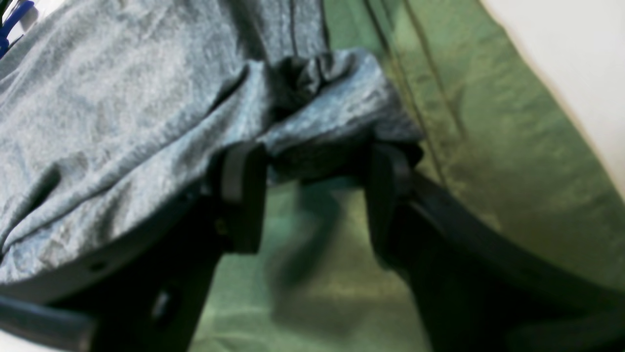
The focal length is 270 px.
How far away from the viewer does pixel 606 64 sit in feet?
0.332

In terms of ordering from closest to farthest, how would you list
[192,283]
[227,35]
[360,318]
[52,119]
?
[192,283], [360,318], [227,35], [52,119]

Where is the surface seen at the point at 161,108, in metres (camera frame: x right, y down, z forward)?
(-0.105, -0.047, 0.185)

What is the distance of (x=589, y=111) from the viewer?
99 millimetres

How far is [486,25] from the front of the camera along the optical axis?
0.398 feet

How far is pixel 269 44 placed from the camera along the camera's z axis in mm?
164

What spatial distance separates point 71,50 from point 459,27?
35.7 cm

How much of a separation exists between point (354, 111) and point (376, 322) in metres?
0.083

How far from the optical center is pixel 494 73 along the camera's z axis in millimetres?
114

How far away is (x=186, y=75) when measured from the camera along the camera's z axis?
0.185 metres

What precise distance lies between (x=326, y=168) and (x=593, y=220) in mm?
95

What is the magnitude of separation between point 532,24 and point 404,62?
55mm

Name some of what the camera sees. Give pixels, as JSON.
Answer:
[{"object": "shirt", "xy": [332, 98]}]

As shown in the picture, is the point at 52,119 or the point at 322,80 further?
the point at 52,119

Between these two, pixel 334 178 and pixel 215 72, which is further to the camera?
pixel 215 72

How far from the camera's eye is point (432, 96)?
0.393ft

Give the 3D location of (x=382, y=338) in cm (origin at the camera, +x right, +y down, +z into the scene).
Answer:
(2.7, 6.3, 10.3)

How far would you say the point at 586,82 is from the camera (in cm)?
10.2
